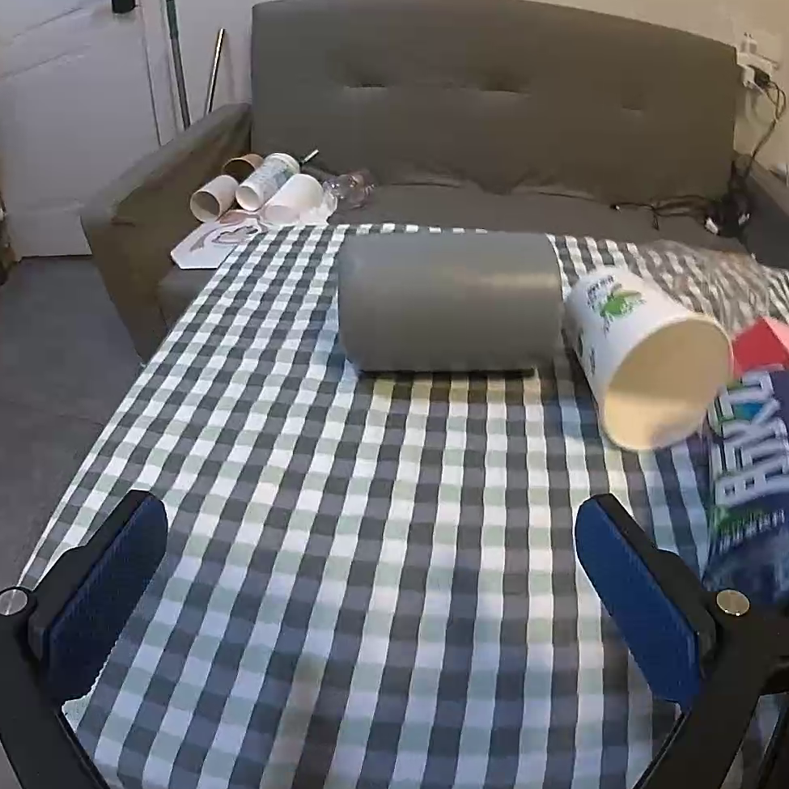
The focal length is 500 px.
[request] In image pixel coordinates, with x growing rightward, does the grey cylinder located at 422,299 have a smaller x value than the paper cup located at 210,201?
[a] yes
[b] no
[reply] b
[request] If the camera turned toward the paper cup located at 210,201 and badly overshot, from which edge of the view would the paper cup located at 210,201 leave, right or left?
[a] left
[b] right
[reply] b
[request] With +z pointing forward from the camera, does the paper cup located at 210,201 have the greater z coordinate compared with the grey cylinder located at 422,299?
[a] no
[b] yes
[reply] b
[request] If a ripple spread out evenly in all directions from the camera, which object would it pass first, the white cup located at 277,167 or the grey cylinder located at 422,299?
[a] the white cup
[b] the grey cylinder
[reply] b
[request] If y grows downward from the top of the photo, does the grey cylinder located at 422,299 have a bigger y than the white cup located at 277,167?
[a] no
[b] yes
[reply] b
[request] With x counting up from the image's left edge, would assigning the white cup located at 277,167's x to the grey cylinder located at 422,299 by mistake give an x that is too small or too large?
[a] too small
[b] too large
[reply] a
